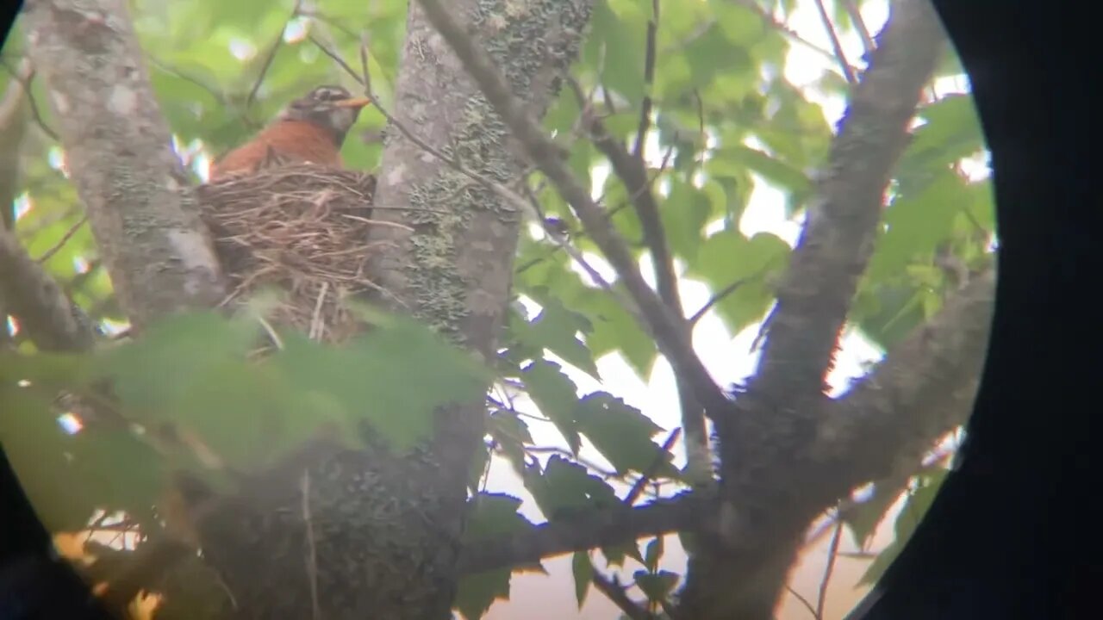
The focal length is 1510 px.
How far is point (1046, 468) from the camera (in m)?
0.770
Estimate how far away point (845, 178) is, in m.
0.759
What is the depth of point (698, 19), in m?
0.841
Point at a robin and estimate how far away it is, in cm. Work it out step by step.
Location: (298, 133)
Edges: (211, 177), (370, 99)
Span in pixels = sqrt((370 - 211)^2 + (177 - 99)^2) = 177 px
Real span: about 11.5 cm
Distance from the camera = focal length * real span / span in pixels = 1510 * 11.5 / 177 = 98.1 cm
